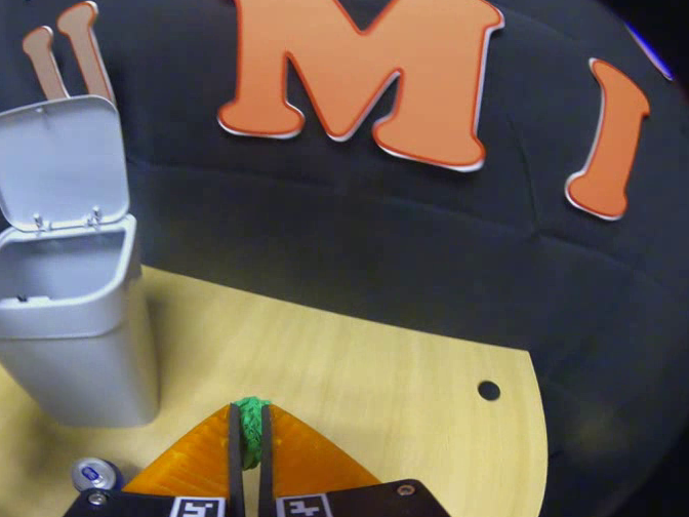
**Question:** I want to know how far the point at (279, 464) is from the camera. Report lengths in mm. Leave out the unit.
**Answer:** 83

**Question:** distance the point at (10, 194) and the point at (330, 91)
Report lengths in mm. Leave out the unit.
**Answer:** 451

**Question:** depth of the point at (157, 164)
Report lengths in mm. Leave out the unit.
**Answer:** 460

**Question:** What is the distance between the camera and the point at (290, 109) (mm)? Leave out the unit.
**Answer:** 397

